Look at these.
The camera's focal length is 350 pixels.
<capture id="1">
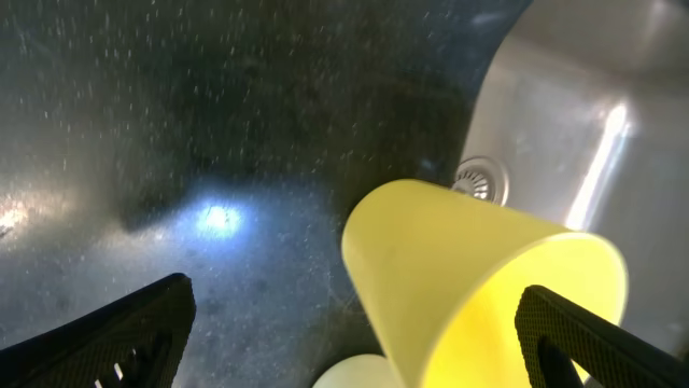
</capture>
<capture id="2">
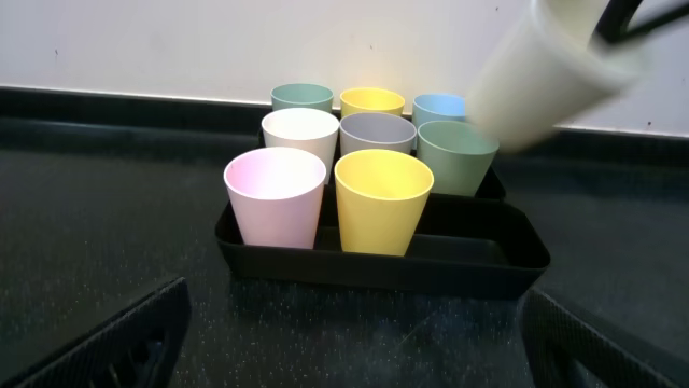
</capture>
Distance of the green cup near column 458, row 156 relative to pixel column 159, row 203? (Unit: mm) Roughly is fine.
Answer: 306 mm
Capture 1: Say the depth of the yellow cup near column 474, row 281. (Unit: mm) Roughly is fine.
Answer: 91 mm
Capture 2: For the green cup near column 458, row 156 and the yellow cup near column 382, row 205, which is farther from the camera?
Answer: the green cup
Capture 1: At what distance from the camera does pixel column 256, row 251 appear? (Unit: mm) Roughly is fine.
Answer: 154 mm
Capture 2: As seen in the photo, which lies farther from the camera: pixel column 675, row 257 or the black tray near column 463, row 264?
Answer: pixel column 675, row 257
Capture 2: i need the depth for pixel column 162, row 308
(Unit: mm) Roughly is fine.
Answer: 85 mm
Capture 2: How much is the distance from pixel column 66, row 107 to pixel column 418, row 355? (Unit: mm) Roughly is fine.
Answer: 551 mm
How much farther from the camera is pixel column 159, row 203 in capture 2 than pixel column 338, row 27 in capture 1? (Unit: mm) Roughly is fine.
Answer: 230 mm
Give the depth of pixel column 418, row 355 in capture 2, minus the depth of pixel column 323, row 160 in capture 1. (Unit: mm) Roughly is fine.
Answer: 93 mm
